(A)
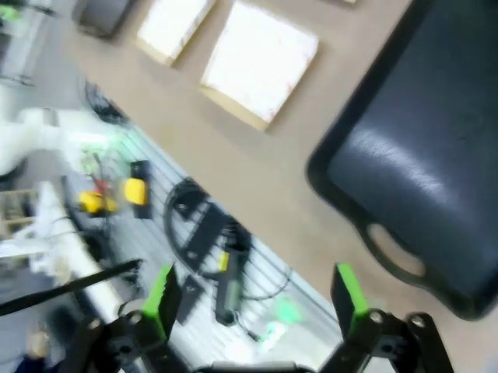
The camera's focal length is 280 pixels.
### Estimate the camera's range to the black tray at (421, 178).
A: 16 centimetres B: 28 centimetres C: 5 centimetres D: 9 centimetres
B

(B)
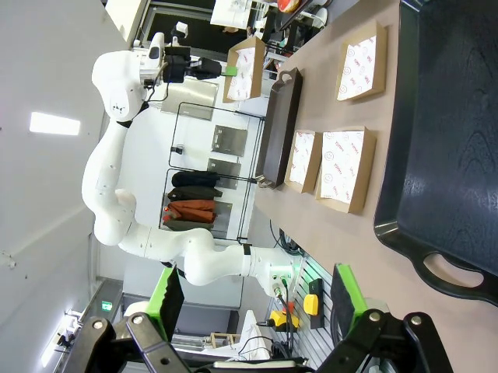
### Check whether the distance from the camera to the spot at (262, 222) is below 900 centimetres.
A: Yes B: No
A

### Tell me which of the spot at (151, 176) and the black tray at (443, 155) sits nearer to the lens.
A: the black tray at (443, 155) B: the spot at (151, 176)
A

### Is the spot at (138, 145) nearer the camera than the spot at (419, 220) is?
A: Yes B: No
B

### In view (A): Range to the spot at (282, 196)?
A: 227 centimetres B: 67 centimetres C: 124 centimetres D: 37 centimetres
D

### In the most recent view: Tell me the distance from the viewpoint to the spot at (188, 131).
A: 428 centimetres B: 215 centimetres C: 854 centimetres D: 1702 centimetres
A

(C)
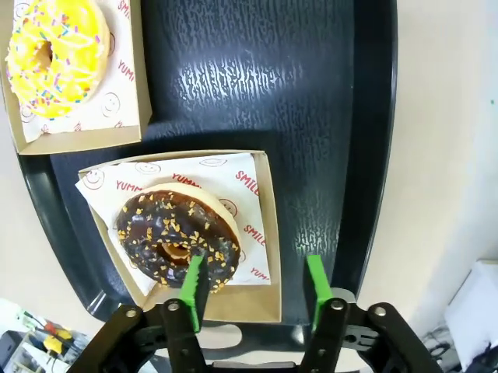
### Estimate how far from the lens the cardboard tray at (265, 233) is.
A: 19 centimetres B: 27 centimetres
A

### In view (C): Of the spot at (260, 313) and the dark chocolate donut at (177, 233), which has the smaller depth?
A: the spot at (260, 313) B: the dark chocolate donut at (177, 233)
B

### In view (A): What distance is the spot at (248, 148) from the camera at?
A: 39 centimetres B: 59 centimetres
A

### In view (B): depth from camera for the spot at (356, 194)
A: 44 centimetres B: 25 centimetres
A

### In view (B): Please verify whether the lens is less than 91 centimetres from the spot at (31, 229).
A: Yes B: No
B

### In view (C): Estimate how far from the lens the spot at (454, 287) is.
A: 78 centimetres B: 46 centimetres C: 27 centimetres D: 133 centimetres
D

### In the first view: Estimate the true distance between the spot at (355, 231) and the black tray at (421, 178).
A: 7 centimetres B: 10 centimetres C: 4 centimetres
B

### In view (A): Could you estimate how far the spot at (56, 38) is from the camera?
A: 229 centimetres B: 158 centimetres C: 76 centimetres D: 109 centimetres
A

